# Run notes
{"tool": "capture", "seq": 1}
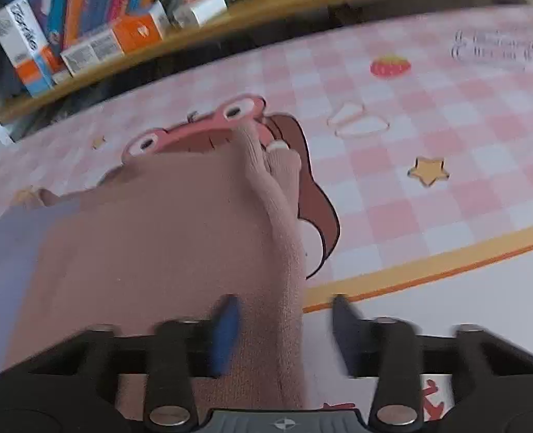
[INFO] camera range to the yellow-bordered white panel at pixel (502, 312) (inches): 6.1
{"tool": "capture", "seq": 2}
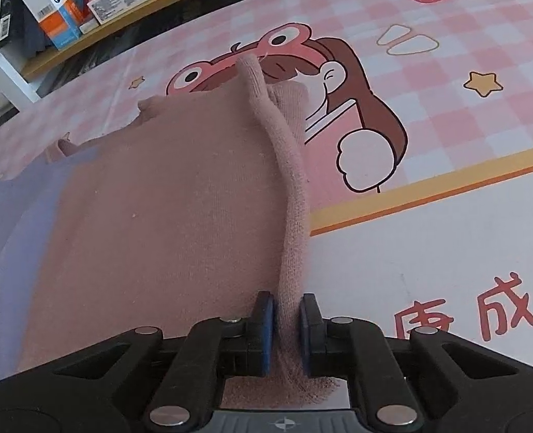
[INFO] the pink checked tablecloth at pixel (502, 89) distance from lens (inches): 7.9
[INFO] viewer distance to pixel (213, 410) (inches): 2.4
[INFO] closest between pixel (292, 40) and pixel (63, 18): pixel (292, 40)
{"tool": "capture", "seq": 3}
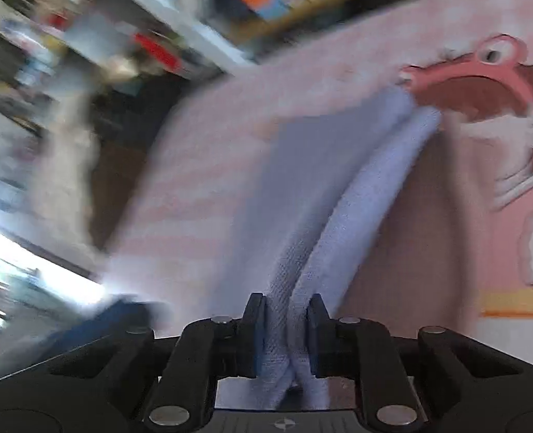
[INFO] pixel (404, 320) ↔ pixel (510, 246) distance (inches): 3.0
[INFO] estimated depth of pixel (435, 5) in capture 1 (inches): 18.1
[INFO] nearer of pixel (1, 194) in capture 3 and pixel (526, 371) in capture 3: pixel (526, 371) in capture 3
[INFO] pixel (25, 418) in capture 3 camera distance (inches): 1.9
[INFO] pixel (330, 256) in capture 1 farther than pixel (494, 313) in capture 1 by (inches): 2.1
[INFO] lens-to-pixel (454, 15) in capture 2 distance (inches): 10.1
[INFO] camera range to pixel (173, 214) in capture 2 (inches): 7.7
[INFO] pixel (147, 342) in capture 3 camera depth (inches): 3.3
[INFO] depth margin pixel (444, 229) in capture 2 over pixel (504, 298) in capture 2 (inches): 1.2
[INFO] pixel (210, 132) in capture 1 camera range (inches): 12.8
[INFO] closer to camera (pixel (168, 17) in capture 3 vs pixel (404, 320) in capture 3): pixel (404, 320) in capture 3
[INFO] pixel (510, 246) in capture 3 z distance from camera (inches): 7.5
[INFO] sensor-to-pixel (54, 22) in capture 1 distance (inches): 17.7
